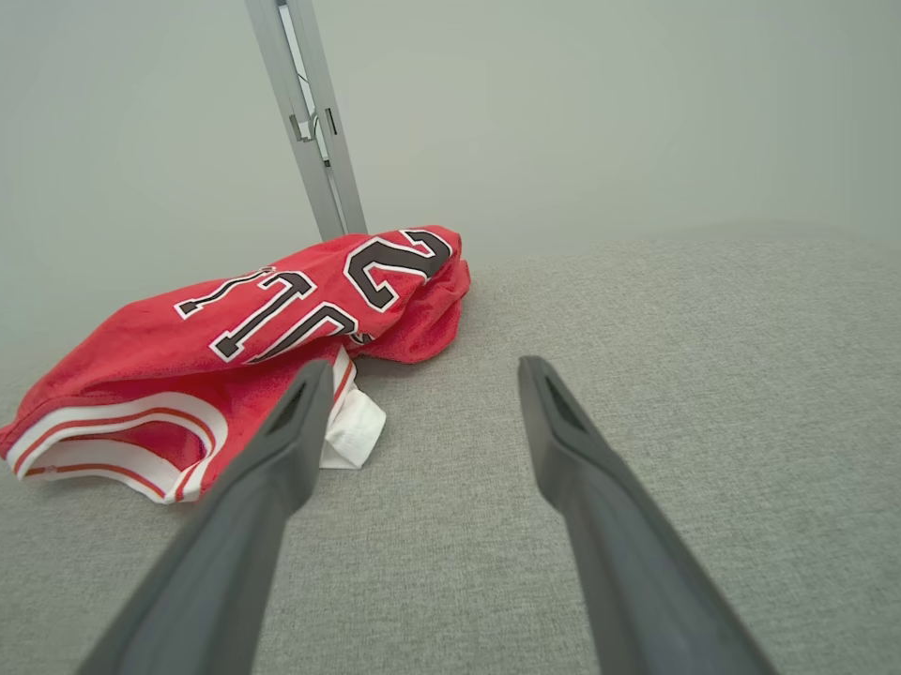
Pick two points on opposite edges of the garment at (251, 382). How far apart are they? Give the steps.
Physical size: about 28.1 cm
Endpoints: (7, 461), (459, 316)
Apparent size = sqrt((459 - 7)^2 + (461 - 316)^2) = 475 px
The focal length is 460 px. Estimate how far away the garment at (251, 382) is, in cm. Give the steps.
Distance = focal length * physical size / apparent size = 460 * 28.1 / 475 = 27.2 cm
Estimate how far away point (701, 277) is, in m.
0.35
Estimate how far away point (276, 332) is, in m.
0.25
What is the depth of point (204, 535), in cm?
6.4
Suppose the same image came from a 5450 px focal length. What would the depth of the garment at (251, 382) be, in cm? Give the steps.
Distance = focal length * physical size / apparent size = 5450 * 28.1 / 475 = 322.4 cm
